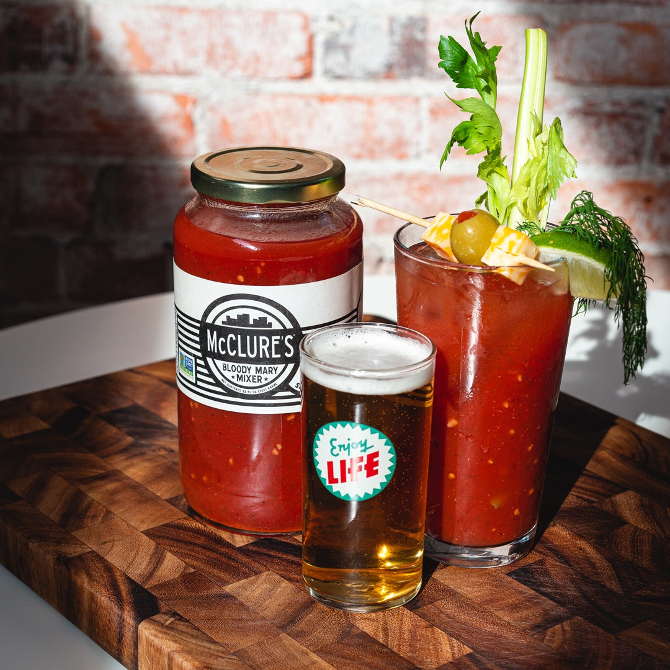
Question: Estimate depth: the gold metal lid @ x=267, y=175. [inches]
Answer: 26.7 inches

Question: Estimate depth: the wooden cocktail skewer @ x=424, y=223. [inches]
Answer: 26.8 inches

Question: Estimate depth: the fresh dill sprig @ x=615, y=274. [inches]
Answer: 25.8 inches

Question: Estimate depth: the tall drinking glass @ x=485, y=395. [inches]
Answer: 26.5 inches

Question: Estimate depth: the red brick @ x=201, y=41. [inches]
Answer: 48.8 inches

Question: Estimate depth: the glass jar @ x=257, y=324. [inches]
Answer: 26.7 inches

